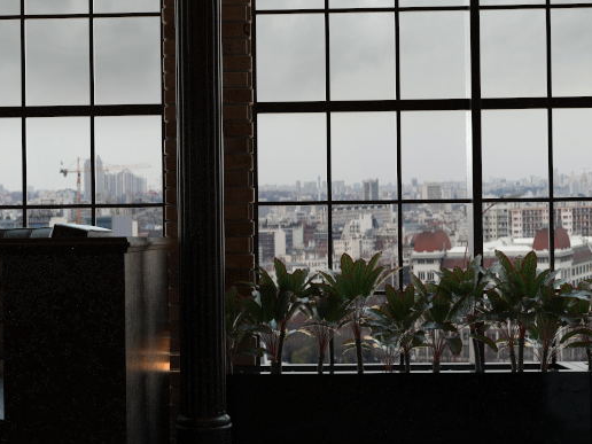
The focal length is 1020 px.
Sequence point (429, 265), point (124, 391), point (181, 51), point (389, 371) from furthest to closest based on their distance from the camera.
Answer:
point (429, 265), point (389, 371), point (181, 51), point (124, 391)

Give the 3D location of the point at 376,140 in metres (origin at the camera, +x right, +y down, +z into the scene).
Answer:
(0.45, -0.45, 5.74)

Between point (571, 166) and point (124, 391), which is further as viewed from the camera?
point (571, 166)

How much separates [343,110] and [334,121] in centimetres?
8

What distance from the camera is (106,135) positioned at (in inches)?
223

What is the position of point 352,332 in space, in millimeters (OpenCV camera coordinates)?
(313, 614, 5717)

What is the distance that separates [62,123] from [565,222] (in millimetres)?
2858

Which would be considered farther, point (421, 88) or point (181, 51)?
point (421, 88)

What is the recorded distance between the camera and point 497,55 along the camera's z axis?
19.0ft

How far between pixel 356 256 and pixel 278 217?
1.60ft

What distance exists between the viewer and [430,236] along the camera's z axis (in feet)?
18.8

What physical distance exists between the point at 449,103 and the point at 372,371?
1543 mm

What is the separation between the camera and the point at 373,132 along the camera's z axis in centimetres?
574

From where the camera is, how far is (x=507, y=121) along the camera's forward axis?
5.78m

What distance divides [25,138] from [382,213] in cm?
205

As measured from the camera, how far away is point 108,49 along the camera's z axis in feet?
18.6

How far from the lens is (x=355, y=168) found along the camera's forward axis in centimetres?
573

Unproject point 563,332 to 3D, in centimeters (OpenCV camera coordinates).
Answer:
(148, 61, 577)

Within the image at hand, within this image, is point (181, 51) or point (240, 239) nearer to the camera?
point (181, 51)

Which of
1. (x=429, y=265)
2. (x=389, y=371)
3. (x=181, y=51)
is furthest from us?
(x=429, y=265)

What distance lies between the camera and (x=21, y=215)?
5.64m

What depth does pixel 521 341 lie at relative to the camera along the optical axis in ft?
17.5

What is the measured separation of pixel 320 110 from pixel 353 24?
519 millimetres
